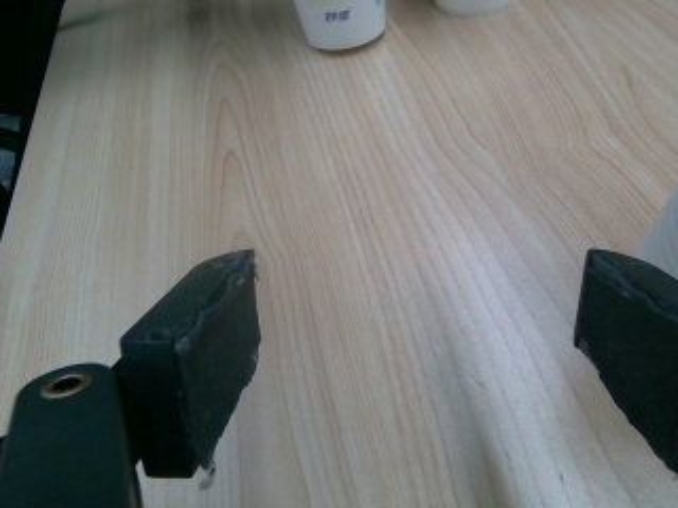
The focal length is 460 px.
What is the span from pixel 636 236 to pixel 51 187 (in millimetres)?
303

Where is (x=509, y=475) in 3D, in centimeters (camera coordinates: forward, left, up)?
(14.7, -5.7, -7.3)

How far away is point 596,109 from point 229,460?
23.9 cm

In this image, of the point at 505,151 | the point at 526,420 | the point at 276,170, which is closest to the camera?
the point at 526,420

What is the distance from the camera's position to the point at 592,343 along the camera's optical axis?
0.290 ft

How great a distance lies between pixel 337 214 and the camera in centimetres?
22.3

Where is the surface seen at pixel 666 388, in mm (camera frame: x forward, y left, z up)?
(67, -51, -21)

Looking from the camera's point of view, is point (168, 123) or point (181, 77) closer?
point (168, 123)

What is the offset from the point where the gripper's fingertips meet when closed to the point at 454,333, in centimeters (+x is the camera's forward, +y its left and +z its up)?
(6.7, -2.7, -2.5)

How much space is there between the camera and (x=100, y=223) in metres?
0.250

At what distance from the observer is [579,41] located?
262 mm

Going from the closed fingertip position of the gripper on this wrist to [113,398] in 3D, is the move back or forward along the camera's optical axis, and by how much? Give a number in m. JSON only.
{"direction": "back", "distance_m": 0.047}

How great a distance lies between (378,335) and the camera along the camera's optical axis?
0.605 ft

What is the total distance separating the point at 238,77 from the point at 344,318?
190 mm

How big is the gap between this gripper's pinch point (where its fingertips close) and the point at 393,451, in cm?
7.9

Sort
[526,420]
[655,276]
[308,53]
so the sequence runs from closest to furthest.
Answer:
[655,276] → [526,420] → [308,53]

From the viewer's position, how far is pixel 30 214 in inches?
10.39

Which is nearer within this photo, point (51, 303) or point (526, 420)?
point (526, 420)

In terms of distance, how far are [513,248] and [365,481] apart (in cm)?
11.1

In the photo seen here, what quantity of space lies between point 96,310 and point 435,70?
221 millimetres

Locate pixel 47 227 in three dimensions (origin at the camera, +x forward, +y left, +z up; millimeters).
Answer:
(256, 152, 14)

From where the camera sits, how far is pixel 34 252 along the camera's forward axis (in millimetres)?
247

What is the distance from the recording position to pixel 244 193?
0.796 feet

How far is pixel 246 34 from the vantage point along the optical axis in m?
0.329

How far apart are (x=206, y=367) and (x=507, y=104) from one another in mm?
226

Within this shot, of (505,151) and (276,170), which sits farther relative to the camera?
(276,170)

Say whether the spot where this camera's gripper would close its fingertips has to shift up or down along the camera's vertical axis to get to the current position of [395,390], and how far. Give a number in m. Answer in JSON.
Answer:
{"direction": "down", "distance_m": 0.044}
